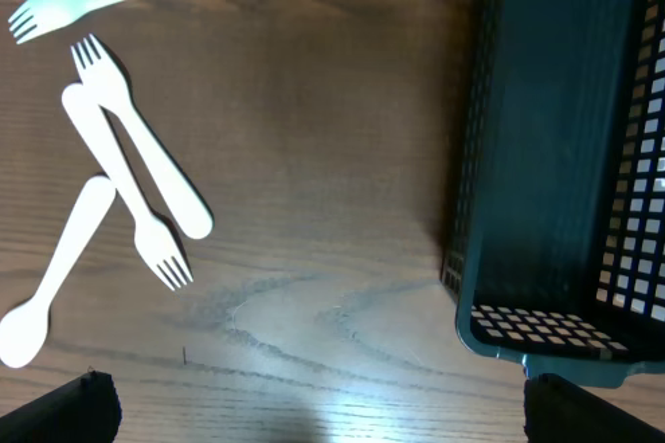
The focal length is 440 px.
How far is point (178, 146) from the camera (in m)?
0.31
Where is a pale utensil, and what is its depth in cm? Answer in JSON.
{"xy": [104, 79], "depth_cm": 30.3}
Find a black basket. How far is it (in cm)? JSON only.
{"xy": [605, 94], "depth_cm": 30.0}
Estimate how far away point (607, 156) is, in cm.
30.3
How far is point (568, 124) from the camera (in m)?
0.30
